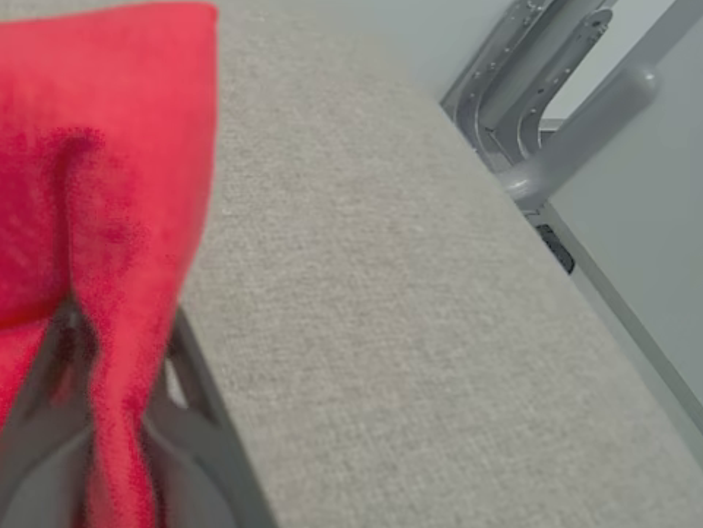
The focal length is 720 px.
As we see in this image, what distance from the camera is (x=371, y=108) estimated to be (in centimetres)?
28.0

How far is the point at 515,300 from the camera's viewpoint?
0.239 meters

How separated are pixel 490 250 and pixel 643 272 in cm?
59.9

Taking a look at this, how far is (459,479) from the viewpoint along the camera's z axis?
18.7 cm

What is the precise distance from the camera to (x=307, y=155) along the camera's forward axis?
242 millimetres

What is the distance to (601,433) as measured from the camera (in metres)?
0.219

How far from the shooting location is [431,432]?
0.631ft

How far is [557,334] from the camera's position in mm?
238

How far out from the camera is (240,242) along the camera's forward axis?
201 millimetres

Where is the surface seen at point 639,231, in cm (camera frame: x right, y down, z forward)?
(26.9, -3.1, 81.1)

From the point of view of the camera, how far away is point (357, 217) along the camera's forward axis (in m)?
0.232

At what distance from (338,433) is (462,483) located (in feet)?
0.107

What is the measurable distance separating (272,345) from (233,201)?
0.160 feet

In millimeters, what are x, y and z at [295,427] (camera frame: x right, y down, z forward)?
(-13, 39, 174)

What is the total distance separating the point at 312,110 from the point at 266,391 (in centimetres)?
12.1

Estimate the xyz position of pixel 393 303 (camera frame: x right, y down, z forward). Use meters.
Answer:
(0.011, 0.011, 0.214)
